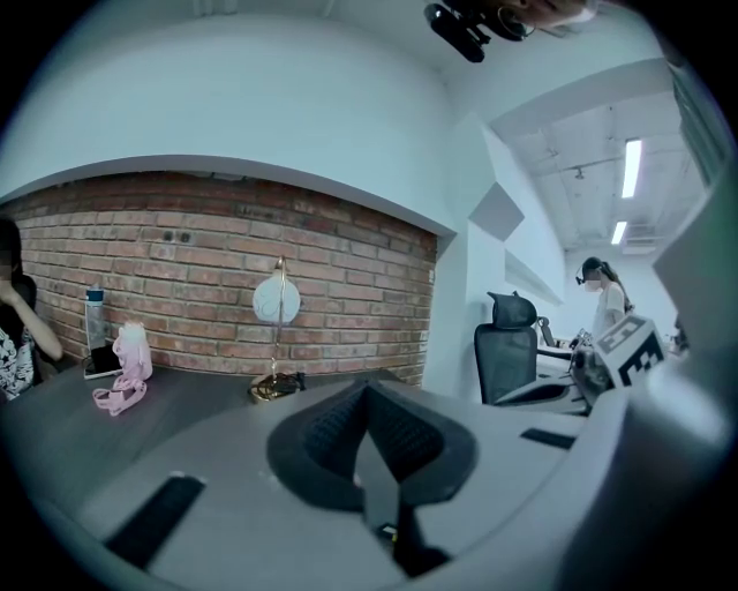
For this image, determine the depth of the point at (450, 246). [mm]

794 millimeters.

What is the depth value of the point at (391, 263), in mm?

751 millimeters.

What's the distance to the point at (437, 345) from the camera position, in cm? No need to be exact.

81 centimeters.

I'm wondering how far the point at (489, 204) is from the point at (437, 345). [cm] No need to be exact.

72 centimeters.

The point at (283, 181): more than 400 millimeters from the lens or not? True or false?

True.

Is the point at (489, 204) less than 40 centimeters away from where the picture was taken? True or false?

False.

